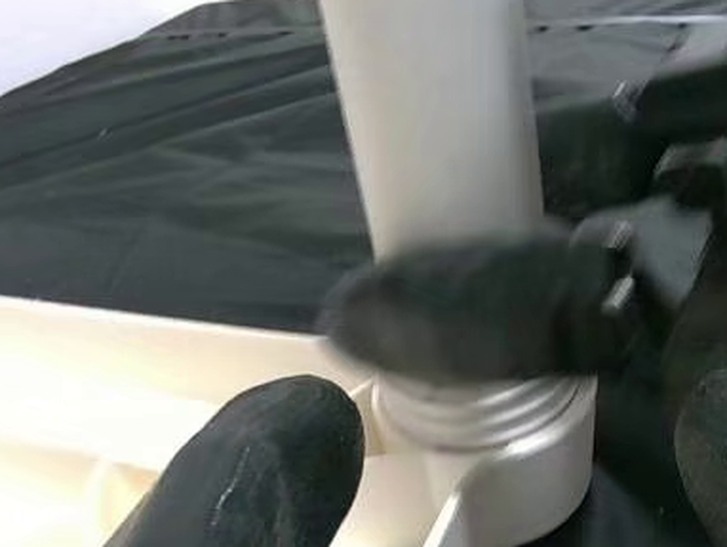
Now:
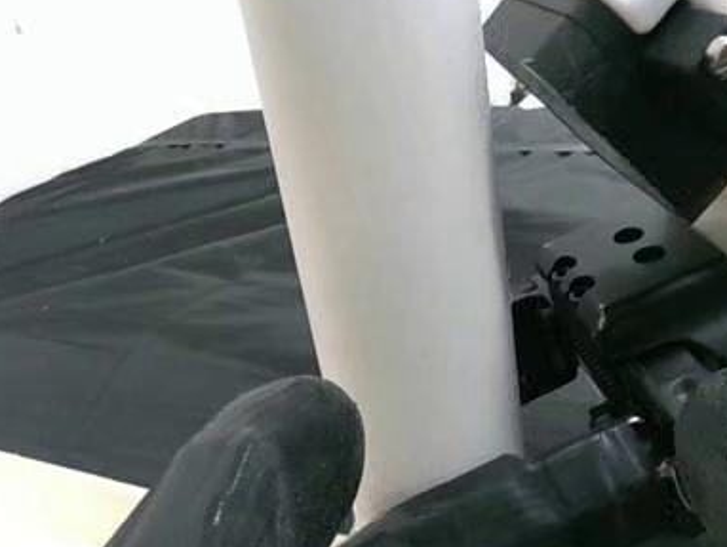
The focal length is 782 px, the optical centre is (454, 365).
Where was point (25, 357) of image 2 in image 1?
[32, 242]
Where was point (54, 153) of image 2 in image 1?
[50, 46]
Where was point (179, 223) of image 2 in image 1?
[183, 110]
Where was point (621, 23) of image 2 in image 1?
out of view
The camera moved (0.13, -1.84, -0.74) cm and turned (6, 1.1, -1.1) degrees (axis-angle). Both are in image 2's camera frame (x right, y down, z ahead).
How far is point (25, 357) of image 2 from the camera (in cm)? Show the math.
Same point in image 1: (32, 242)
Lens distortion: small
Corrected for the turn = (32, 242) rotated by (-6, -1.1, 1.1) degrees = (19, 316)
Disparity in y = 316 - 357 = -41 px
Pixels from centre = 316 - 365 = -49 px
Depth = (focal length * move down - pixels from centre * move ahead) / disparity = (782 * (-1.84) - (-49) * (-0.74)) / (-41) = (-1438.88 - 36.26) / (-41) = -1475.14 / (-41) = 36.0 cm
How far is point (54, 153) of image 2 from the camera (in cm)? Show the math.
Same point in image 1: (50, 46)
Lens distortion: small
Corrected for the turn = (50, 46) rotated by (-6, -1.1, 1.1) degrees = (51, 128)
Disparity in y = 128 - 153 = -25 px
Pixels from centre = 128 - 365 = -237 px
Depth = (focal length * move down - pixels from centre * move ahead) / disparity = (782 * (-1.84) - (-237) * (-0.74)) / (-25) = (-1438.88 - 175.38) / (-25) = -1614.26 / (-25) = 64.6 cm
